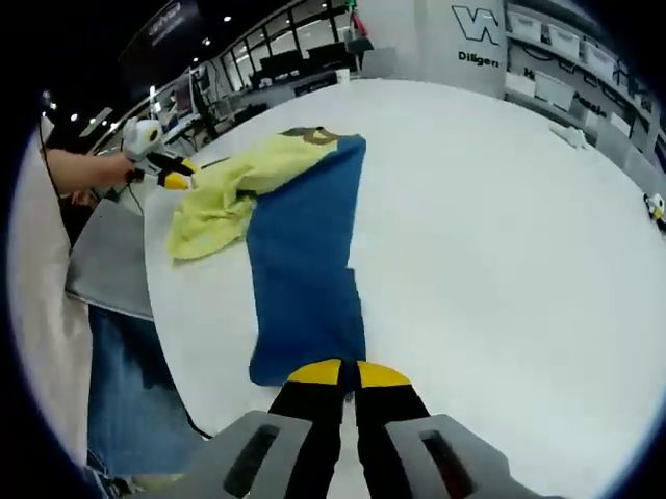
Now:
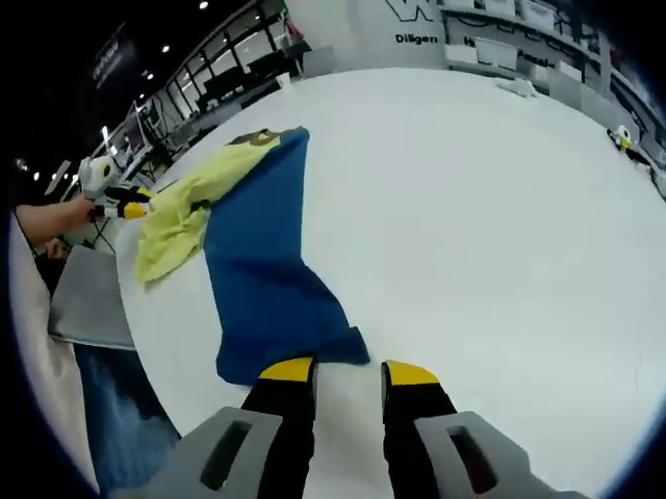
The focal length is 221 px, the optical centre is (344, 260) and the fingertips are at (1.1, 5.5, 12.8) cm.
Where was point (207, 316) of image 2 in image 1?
[242, 314]
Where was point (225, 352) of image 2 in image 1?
[257, 354]
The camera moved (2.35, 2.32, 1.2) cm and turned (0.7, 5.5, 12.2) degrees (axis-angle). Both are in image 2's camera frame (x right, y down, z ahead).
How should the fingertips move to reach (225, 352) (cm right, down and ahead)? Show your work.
Match in image 1: (257, 354)
Lens distortion: too large to triangulate
Depth ~ 14.6 cm
Right of the camera ~ -9.5 cm
Down from the camera ~ 7.4 cm
Offset = (right, down, depth) - fingertips = (-9.5, 7.4, 14.6) - (1.1, 5.5, 12.8) = (-10.6, 1.9, 1.8) cm
Between the fingers? no
